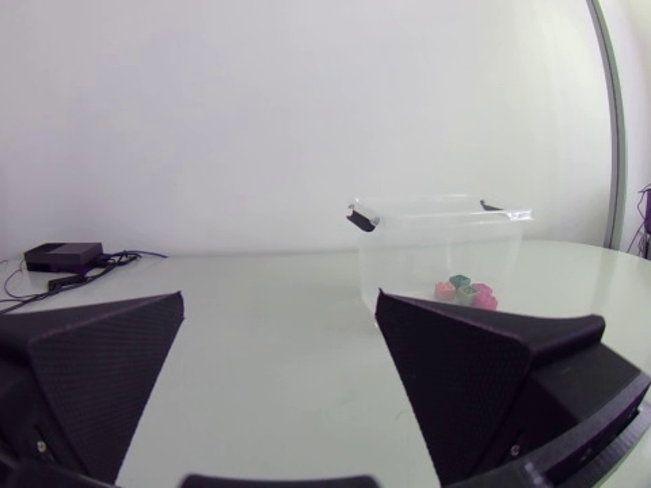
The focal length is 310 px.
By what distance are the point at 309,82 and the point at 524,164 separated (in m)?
0.739

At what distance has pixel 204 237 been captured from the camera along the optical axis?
0.782 m

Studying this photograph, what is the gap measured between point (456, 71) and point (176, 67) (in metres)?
0.792

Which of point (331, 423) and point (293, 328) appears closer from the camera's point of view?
point (331, 423)

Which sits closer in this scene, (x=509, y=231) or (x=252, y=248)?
(x=509, y=231)

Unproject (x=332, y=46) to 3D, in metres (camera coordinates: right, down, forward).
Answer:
(0.037, -0.512, 0.688)

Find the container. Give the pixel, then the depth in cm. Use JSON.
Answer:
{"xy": [402, 251], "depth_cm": 38.9}

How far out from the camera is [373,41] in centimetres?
69.6

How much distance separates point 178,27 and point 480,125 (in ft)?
3.002

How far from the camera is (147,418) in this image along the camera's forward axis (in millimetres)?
248

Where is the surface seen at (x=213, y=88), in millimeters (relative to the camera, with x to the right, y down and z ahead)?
(-278, -399, 678)

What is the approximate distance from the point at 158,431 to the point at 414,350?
0.953ft

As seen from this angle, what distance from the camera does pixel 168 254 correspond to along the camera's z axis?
0.781m

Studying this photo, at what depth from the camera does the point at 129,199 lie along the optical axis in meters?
0.724

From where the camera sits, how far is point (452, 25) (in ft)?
2.304

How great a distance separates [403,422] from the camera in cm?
27.2

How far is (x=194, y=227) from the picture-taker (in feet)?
2.528

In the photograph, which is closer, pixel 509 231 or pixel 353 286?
pixel 509 231
